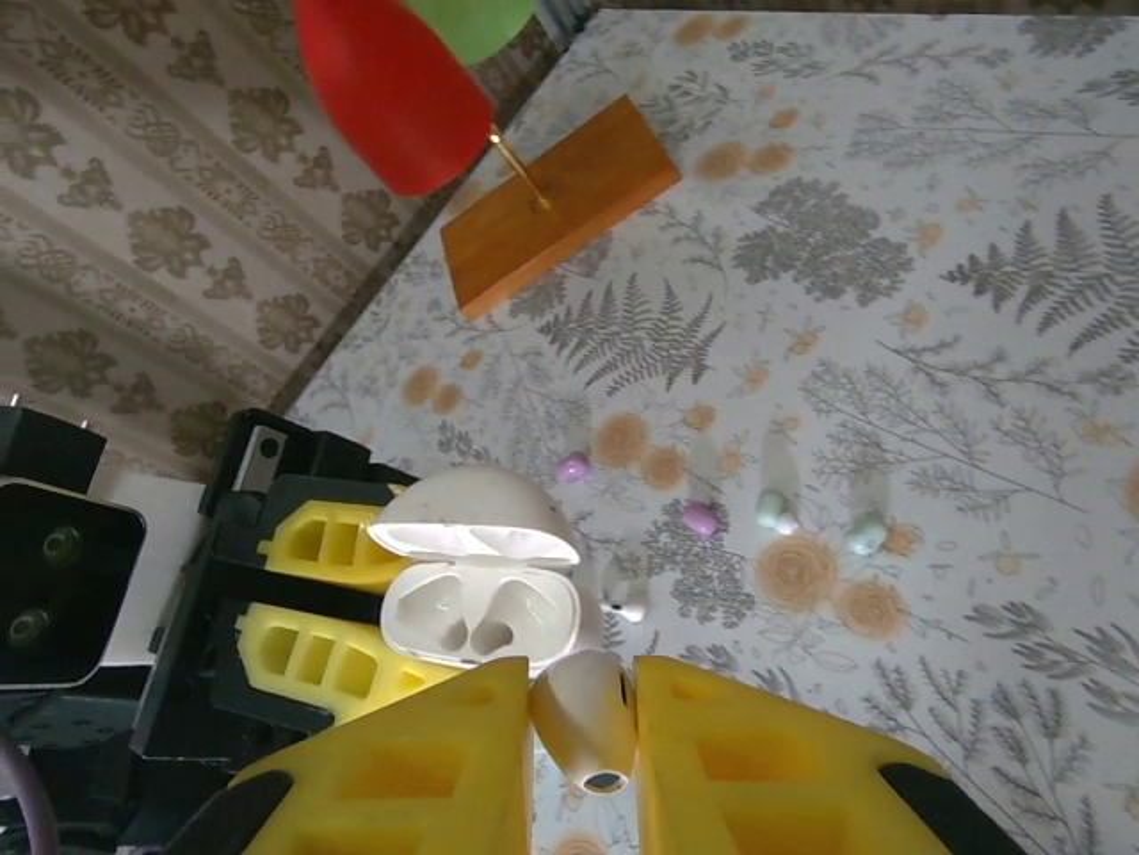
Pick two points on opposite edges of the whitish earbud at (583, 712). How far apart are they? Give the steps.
Actual size ~ 1.7 cm
Endpoints: (573, 653), (597, 794)
Size in the image = sqrt((597 - 573)**2 + (794 - 653)**2) = 143 px
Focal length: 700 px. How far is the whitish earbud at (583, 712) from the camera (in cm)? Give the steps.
Depth = focal length * actual size / size in the image = 700 * 1.7 / 143 = 8.3 cm
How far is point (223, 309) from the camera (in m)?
0.69
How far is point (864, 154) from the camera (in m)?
0.47
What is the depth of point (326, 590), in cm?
18.0
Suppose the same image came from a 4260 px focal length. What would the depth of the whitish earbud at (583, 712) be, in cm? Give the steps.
Depth = focal length * actual size / size in the image = 4260 * 1.7 / 143 = 50.6 cm
